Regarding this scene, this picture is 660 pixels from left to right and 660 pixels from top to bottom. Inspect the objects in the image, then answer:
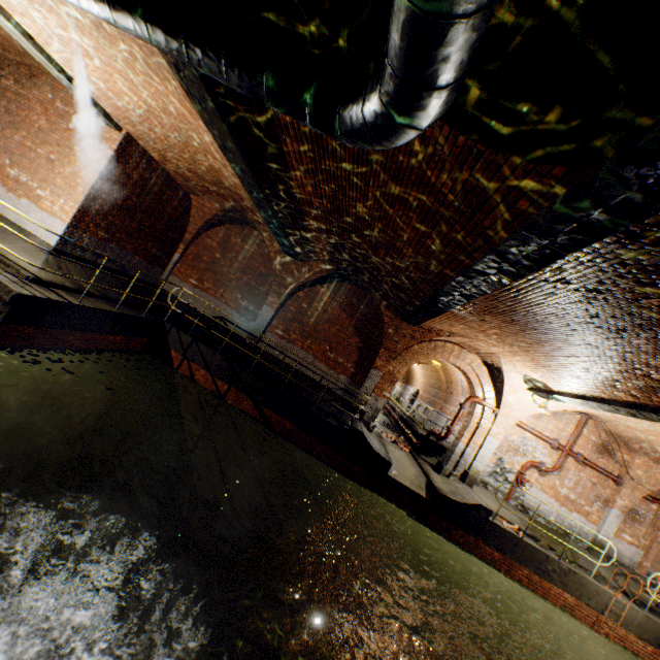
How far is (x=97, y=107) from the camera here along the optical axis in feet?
27.0

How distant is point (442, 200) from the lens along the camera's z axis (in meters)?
4.53

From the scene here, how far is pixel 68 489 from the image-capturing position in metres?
9.12

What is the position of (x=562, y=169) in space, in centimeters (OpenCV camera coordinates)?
(202, -139, 286)

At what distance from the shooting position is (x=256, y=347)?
43.9 feet

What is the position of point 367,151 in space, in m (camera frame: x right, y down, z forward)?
(0.53, -2.52, 4.65)

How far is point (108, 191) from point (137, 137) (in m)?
1.74

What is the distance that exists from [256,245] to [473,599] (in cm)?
1449

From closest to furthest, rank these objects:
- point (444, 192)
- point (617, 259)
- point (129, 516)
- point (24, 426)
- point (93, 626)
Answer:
point (617, 259) → point (444, 192) → point (93, 626) → point (24, 426) → point (129, 516)

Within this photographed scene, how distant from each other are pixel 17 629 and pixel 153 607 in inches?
99.0

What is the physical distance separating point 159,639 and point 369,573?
20.0ft

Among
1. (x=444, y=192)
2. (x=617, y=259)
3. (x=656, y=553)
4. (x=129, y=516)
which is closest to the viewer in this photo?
(x=617, y=259)

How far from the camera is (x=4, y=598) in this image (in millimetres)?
6332

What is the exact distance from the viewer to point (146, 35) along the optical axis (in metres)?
3.59

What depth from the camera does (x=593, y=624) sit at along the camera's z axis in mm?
9922

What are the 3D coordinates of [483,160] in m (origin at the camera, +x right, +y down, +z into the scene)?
(1.60, -1.77, 3.44)

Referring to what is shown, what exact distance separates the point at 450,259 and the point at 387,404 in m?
22.6

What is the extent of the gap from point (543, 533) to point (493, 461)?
2648 mm

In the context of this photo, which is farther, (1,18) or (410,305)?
(410,305)

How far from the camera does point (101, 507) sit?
929cm

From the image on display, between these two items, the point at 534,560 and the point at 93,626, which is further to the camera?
the point at 534,560

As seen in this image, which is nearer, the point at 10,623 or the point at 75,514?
the point at 10,623

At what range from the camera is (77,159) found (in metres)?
9.12
